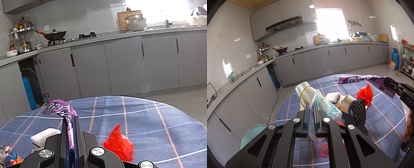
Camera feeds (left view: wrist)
Q1. So how far away from us is the red crumpled plastic scrap at (118, 142) in this picture in m?
A1. About 0.219 meters

Q2. How much distance lies between the red crumpled plastic scrap at (118, 142) and the surface at (108, 52), point to point in m?
A2. About 1.576 meters

Q3. Tell me which of the surface at (167, 78) and the surface at (56, 16) is more distant from the lens.
A3. The surface at (56, 16)

Q4. From where this photo was taken, how far away is the surface at (108, 52) in m?
A4. About 1.733 meters

